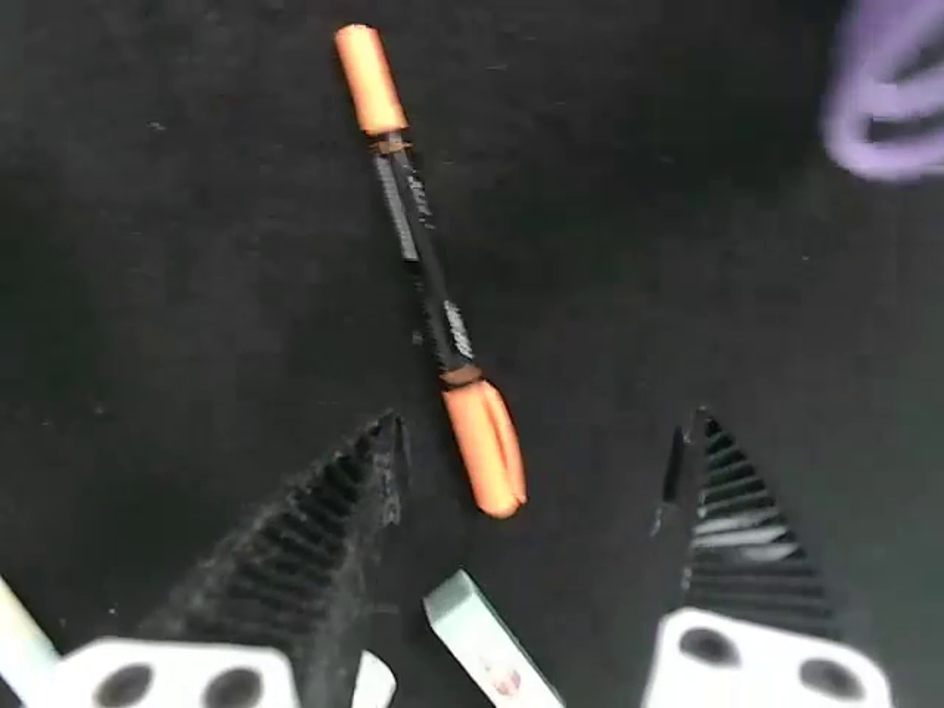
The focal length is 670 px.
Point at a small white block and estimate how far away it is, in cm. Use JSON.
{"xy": [486, 649], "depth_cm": 21.2}
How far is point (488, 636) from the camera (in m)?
0.211
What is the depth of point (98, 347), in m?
0.177
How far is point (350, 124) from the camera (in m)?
0.188
